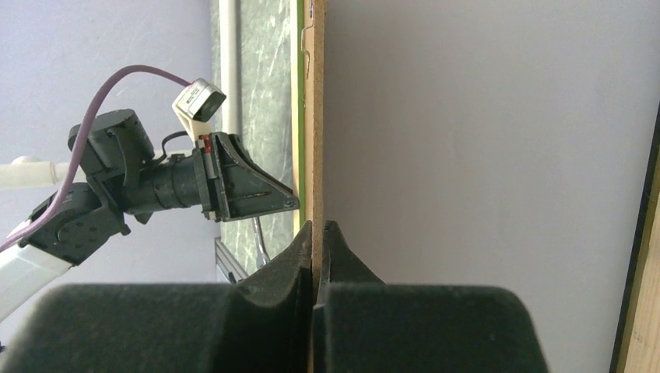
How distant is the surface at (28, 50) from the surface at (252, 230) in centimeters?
around 49.9 cm
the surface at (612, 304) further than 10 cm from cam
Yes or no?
yes
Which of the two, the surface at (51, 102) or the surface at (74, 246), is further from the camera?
the surface at (51, 102)
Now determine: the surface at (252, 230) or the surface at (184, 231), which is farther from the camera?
the surface at (184, 231)
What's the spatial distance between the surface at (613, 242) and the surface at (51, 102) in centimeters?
around 81.5 cm
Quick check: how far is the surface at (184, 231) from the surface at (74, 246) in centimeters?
around 44.6 cm
